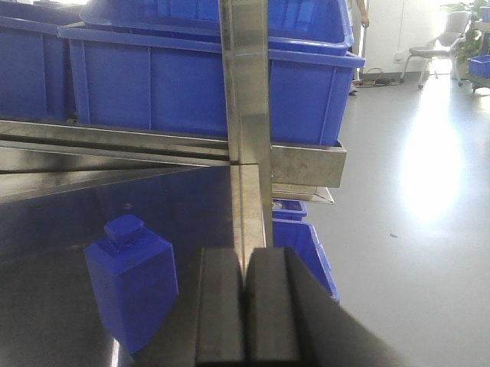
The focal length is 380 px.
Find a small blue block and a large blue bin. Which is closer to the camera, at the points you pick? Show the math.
Small blue block: at (130, 263), depth ~ 25.9 cm
Large blue bin: at (36, 88), depth ~ 64.5 cm
Comparison: 25.9 < 64.5
Answer: small blue block
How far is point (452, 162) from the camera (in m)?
2.445
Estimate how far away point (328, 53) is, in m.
0.594
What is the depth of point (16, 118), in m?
0.631
